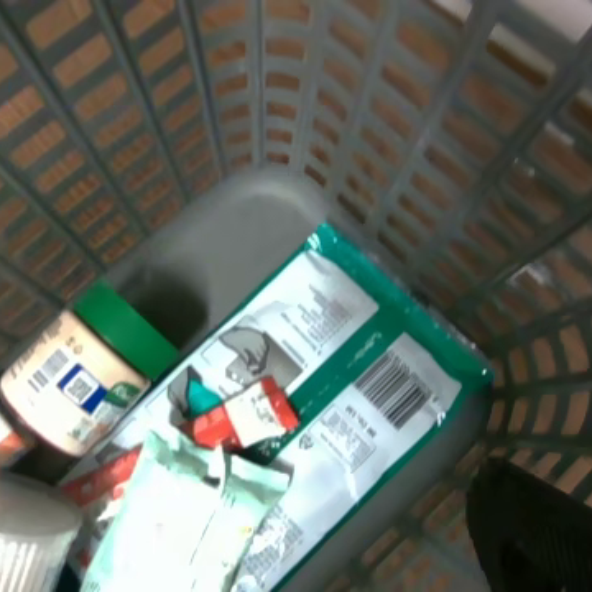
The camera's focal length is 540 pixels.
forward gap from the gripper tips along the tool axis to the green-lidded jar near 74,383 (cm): 16
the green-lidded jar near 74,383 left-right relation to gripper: left
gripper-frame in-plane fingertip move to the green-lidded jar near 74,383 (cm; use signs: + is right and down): (-8, 9)
